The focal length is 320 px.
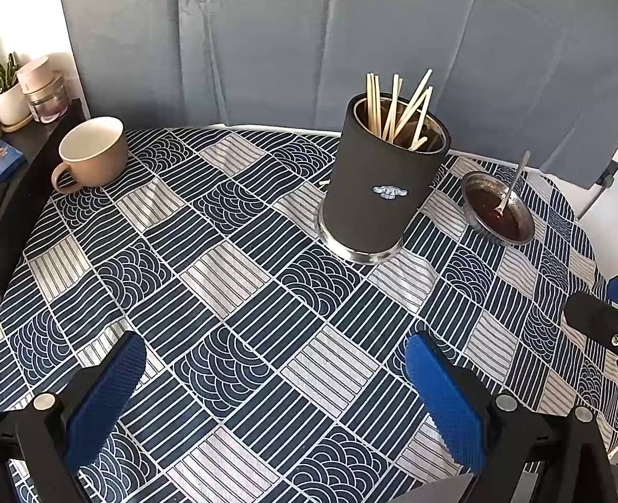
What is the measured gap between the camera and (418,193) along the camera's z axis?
306 mm

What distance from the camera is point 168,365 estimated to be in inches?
10.89

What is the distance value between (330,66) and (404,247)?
0.897ft

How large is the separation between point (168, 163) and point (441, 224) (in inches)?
16.07

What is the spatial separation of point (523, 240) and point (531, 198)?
21.5 centimetres

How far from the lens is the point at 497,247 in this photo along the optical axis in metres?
0.444

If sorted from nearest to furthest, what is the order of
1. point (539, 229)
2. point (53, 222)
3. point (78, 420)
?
point (78, 420) → point (53, 222) → point (539, 229)

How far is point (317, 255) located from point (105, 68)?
423 millimetres

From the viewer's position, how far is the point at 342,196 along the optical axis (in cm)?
33.6

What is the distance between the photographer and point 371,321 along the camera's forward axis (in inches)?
13.49

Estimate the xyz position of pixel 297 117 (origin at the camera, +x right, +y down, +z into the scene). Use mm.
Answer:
(-16, -213, 487)

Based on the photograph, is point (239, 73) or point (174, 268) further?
point (239, 73)

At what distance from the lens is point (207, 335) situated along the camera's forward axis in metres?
0.301

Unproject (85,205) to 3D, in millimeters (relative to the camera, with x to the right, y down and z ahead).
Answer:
(-300, -62, 360)

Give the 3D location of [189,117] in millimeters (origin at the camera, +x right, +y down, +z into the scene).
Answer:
(-188, -217, 463)

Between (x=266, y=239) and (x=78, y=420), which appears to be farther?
(x=266, y=239)

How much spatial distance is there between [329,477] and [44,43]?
0.679 metres

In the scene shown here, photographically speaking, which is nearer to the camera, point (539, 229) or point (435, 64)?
point (435, 64)

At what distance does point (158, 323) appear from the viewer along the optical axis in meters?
0.298

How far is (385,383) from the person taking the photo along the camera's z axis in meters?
0.305

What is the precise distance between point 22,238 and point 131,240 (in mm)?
164

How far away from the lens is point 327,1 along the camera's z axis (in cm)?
32.6

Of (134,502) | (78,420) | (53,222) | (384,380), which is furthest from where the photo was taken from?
(53,222)
